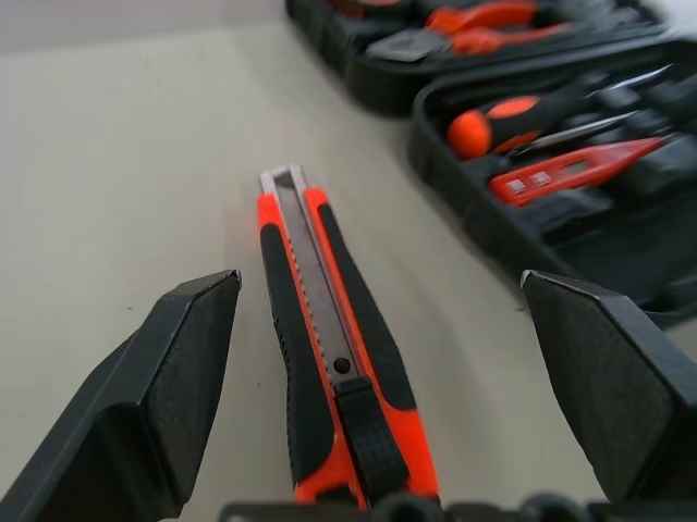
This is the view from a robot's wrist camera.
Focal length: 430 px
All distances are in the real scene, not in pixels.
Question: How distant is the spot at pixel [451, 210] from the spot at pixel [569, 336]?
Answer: 109 millimeters.

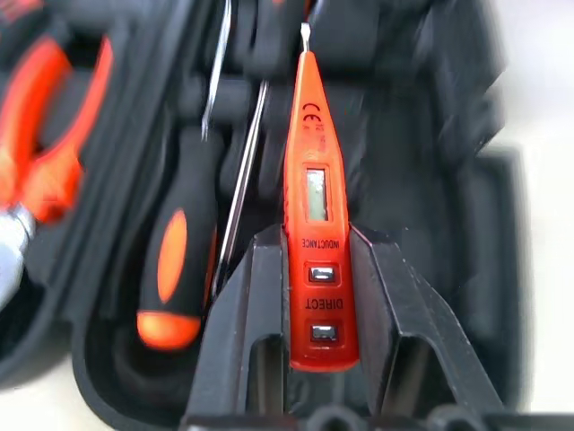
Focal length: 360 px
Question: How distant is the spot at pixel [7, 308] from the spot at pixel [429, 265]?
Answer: 151 millimeters.

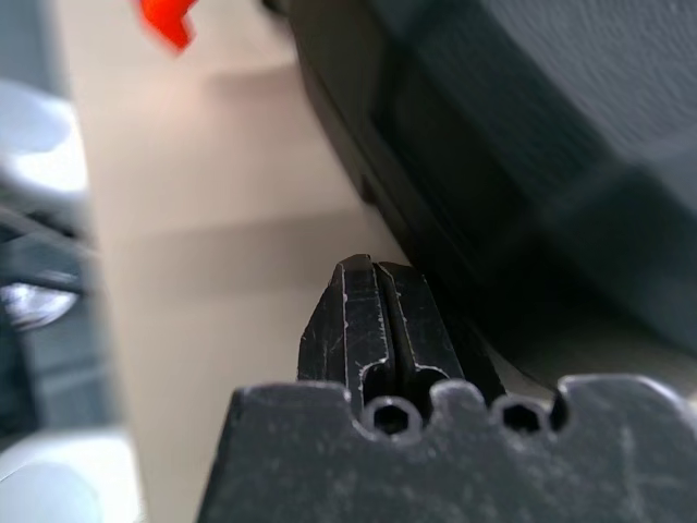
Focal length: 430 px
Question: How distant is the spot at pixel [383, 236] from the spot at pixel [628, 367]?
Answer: 57 millimeters.

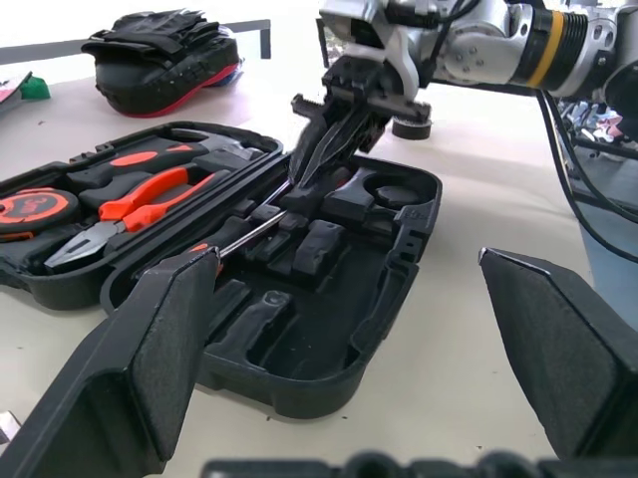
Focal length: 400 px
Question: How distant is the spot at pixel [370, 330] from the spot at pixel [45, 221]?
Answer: 208 millimeters.

